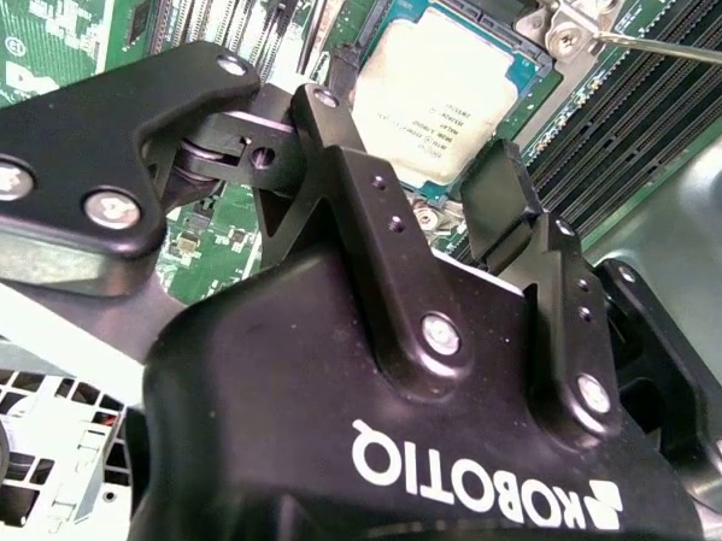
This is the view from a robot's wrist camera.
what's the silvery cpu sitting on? It's seated in a socket on the green circuit board.
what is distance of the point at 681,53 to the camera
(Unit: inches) Around 4.0 inches.
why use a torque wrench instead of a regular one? It lets you tighten a fastener to a set torque so you don't over- or under-tighten it.
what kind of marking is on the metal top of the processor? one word Text
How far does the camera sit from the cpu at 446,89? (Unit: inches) It's 5.2 inches away.
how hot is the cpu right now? Can't tell its temperature from a photo.
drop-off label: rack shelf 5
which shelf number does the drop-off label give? Shelf 5
